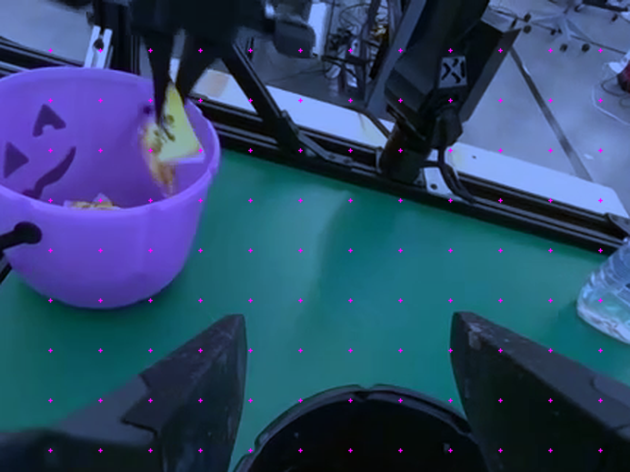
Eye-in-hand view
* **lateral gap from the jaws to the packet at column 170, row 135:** Left: 11 centimeters
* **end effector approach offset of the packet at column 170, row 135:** 27 centimeters
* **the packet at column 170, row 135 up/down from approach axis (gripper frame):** Up: 2 centimeters
